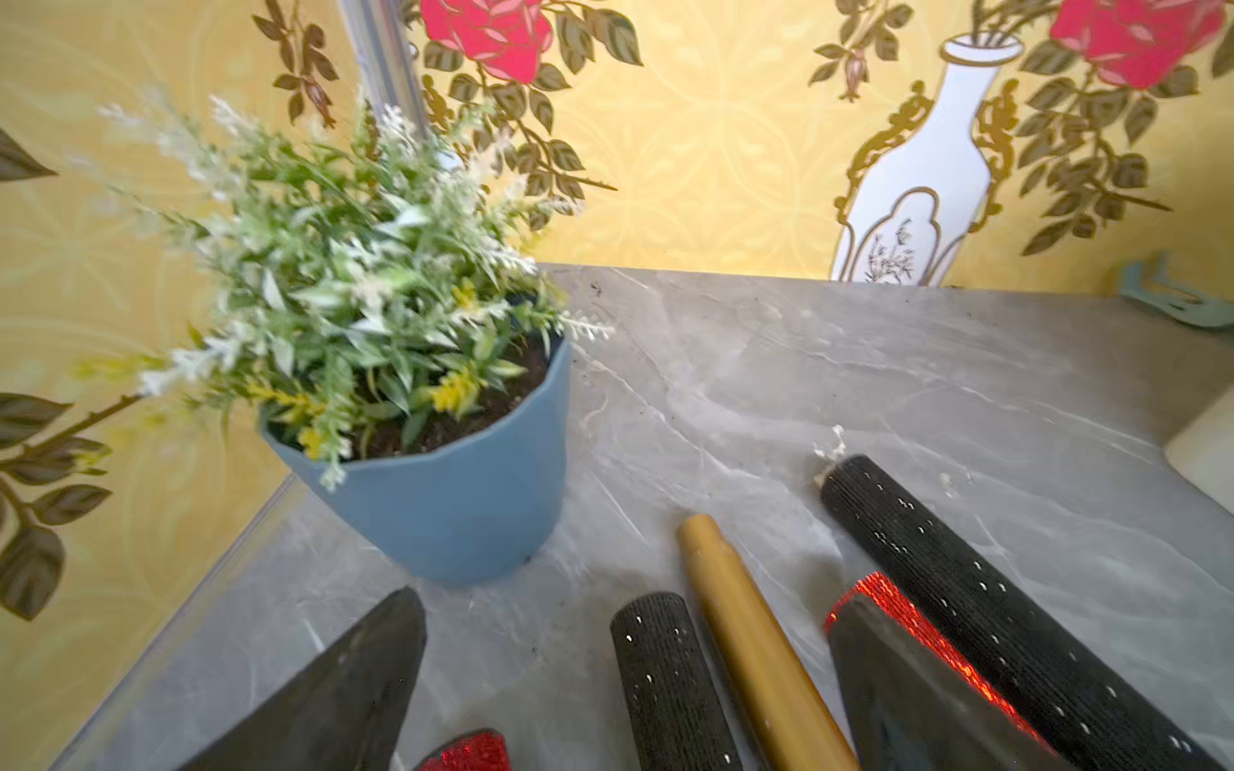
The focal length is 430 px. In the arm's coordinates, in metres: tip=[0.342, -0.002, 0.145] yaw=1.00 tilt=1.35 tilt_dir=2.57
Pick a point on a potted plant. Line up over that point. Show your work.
Potted plant: pixel (387, 333)
Where the gripper would land: (625, 770)
Offset right in the image ≈ -0.076 m
Offset up in the image ≈ 0.076 m
Image right, in the arm's axes = (cos(yaw), sin(yaw)) = (cos(1.00), sin(1.00)) = (0.540, 0.841)
Image up, in the arm's axes = (-sin(yaw), cos(yaw)) = (-0.841, 0.540)
Move = offset right * image right + offset up * image up = -0.076 * (0.540, 0.841) + 0.076 * (-0.841, 0.540) = (-0.105, -0.023) m
Goal = tip + move = (0.342, -0.002) + (-0.105, -0.023) = (0.237, -0.025) m
Length of the move = sqrt((-0.105)^2 + (-0.023)^2) = 0.107 m
Lined up to begin with (within 0.02 m)? 0.107 >= 0.02, so no
